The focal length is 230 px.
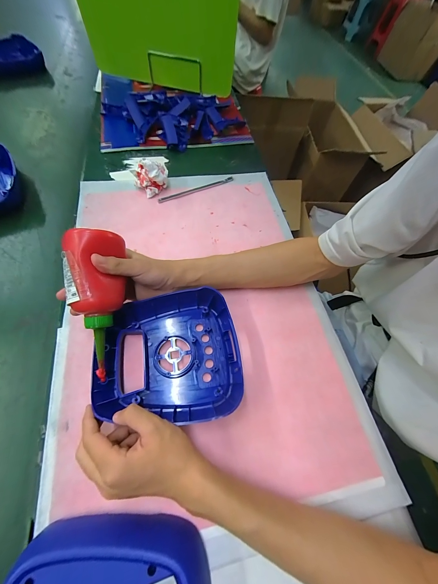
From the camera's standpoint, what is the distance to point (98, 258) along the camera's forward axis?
9.94 inches

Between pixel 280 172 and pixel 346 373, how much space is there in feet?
3.891

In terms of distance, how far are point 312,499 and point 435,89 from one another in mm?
2028

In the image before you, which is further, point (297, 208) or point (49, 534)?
point (297, 208)

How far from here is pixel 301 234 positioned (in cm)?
118.1

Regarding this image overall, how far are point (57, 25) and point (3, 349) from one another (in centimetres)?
122.1

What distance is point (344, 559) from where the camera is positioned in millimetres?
199

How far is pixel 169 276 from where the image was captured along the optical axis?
32.3 centimetres

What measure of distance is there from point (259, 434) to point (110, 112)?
0.787 m

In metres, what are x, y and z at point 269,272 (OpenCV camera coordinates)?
(0.078, -0.030, 0.355)

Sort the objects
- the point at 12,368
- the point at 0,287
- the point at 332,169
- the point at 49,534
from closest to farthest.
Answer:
the point at 49,534 < the point at 12,368 < the point at 0,287 < the point at 332,169

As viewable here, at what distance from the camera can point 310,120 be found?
118.2 centimetres

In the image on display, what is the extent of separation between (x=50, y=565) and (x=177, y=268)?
31.0cm

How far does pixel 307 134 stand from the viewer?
1.215 meters

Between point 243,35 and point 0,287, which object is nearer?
point 0,287

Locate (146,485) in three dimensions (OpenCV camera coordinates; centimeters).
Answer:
(-6.8, 18.1, 21.4)

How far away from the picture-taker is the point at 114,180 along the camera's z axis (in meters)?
0.484

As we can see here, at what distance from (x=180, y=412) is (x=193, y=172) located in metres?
0.479

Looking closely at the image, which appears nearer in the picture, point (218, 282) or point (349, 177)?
point (218, 282)

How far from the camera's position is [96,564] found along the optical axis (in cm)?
19.8

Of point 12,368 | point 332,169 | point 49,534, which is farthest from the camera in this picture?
point 332,169

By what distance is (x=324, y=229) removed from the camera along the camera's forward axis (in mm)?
1187

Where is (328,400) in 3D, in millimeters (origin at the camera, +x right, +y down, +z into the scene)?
(152, 150, 316)
